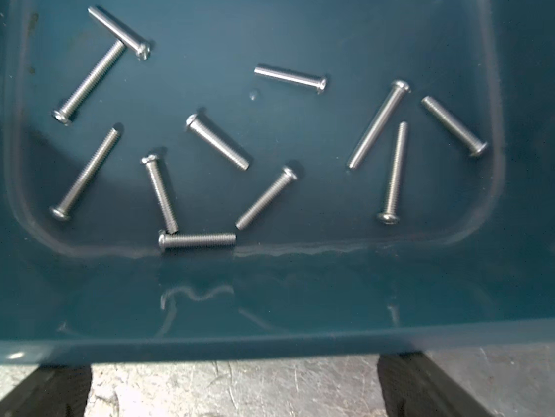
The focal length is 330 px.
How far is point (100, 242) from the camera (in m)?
0.14
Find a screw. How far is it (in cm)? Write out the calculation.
Location: (401, 88)
Endpoints: (347, 166), (404, 81)
Apparent span = √((404 − 347)² + (166 − 81)²) = 102 px
Actual span ≈ 4.4 cm
Depth = focal length × actual span ÷ apparent span = 330 × 4.4 ÷ 102 = 14.2 cm
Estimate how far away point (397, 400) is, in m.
0.09
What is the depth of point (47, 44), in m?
0.15
